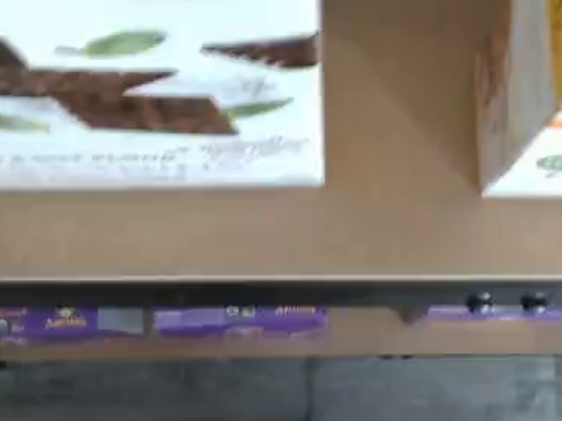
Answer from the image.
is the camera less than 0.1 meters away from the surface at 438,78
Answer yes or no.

No.

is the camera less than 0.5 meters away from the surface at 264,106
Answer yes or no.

Yes.

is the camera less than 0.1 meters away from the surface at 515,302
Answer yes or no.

No.

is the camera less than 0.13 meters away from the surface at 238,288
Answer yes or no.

No.

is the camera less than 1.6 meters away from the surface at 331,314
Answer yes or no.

Yes.

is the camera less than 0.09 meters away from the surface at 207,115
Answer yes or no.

No.

